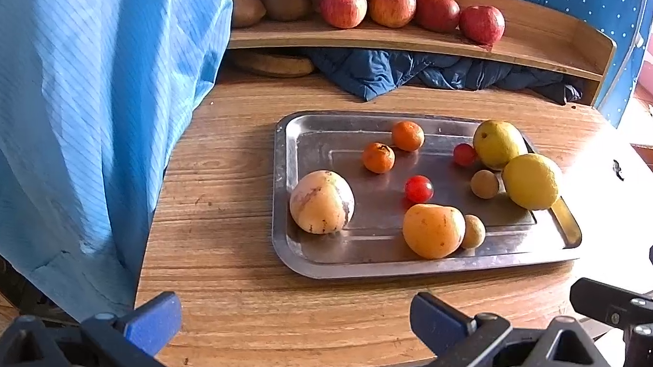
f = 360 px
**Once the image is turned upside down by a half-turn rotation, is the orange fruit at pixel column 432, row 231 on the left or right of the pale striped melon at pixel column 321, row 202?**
left

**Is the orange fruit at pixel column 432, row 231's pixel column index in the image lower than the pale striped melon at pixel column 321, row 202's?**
no

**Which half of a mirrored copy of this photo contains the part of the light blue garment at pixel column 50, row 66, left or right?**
right

